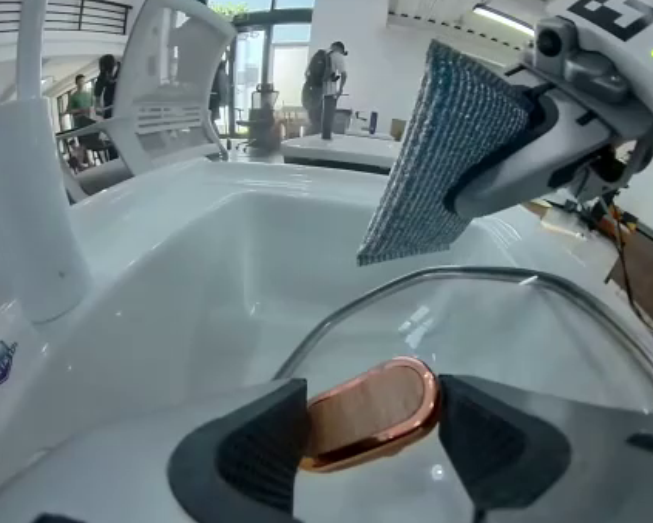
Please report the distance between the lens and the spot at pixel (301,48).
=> 3.494 m
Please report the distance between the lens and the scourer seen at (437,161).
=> 0.101 m
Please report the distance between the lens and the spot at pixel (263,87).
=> 3.873 m
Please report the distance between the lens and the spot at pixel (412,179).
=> 0.109 m
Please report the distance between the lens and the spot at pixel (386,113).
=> 3.877 m
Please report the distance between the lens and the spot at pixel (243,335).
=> 0.268 m
